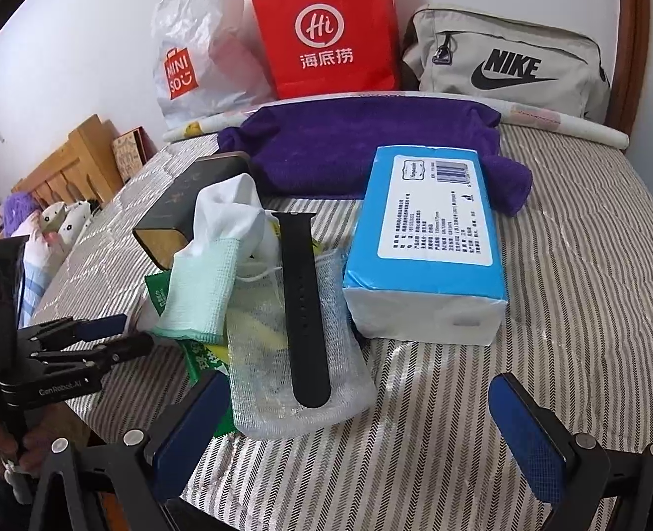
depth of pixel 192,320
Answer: 16.0cm
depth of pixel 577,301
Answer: 17.8cm
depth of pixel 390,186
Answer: 20.9cm
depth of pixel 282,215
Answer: 21.9cm
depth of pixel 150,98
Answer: 70.1cm
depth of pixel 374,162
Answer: 23.8cm
